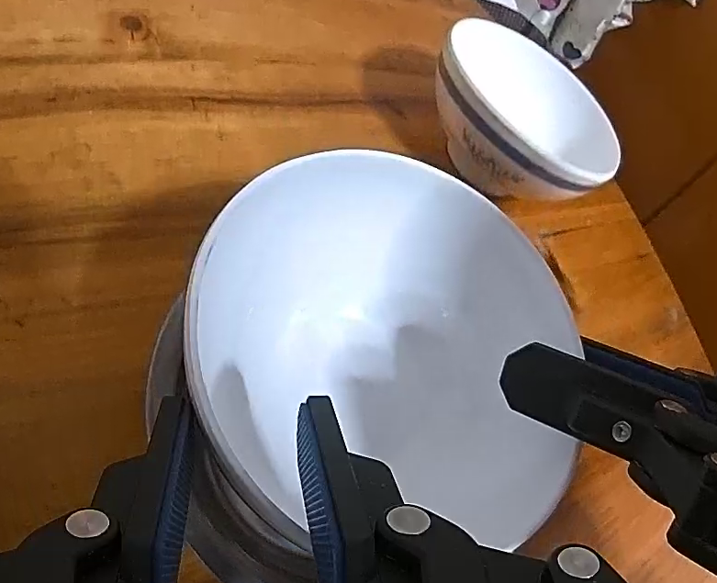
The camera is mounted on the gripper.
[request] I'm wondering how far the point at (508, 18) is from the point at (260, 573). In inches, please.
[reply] 32.4 inches
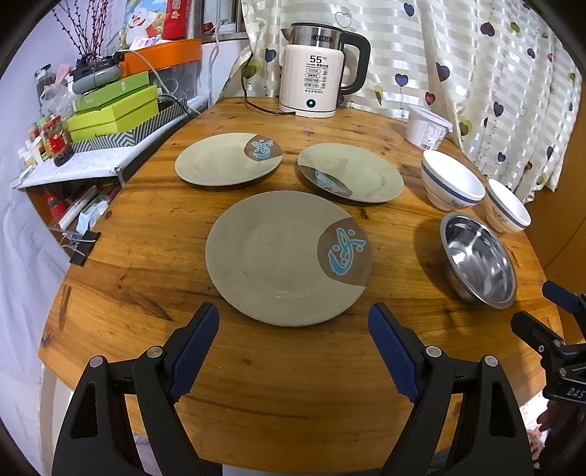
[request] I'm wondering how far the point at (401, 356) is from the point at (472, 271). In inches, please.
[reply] 8.9 inches
